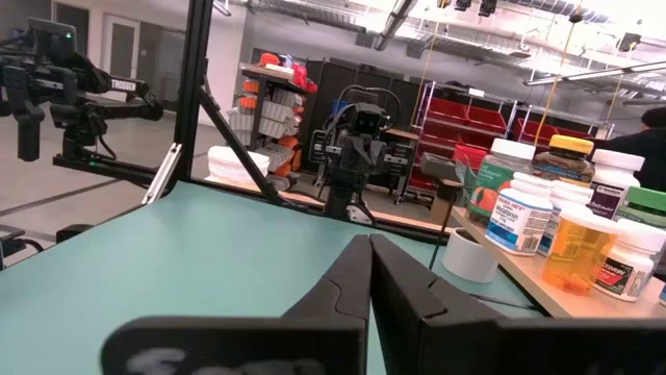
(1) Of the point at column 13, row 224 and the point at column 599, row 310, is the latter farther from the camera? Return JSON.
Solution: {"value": false}
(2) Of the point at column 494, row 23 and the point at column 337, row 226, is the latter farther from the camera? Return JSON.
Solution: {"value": false}
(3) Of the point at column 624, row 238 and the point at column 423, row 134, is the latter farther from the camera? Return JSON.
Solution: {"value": true}
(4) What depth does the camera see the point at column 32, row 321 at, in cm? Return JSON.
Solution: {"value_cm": 31.2}
